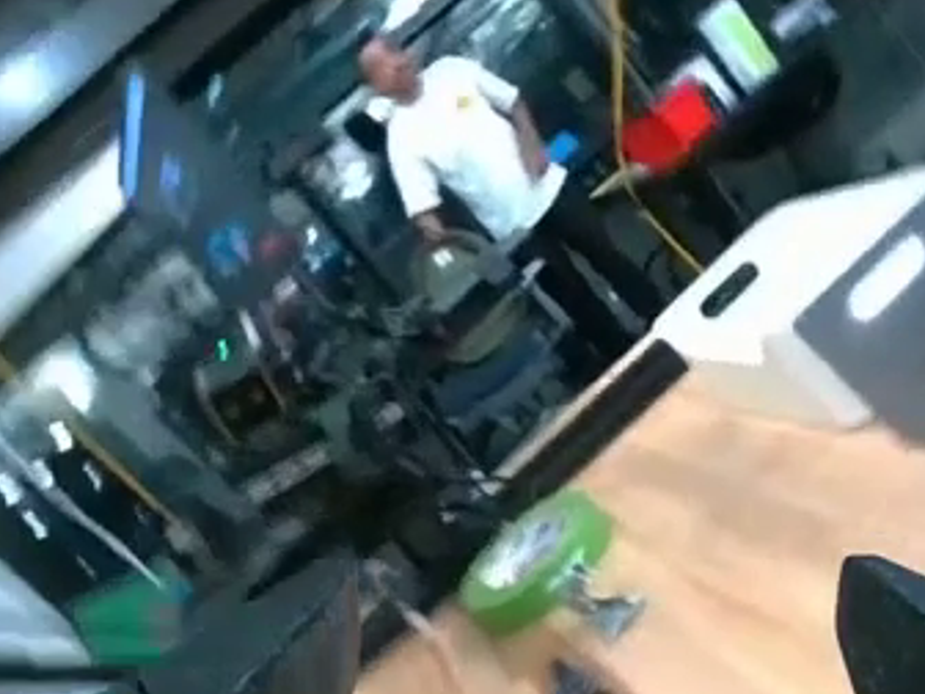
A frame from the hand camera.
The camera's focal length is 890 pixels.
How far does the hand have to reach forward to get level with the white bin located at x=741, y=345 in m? 0.422
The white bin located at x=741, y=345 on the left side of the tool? No.
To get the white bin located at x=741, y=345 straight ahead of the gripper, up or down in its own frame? down
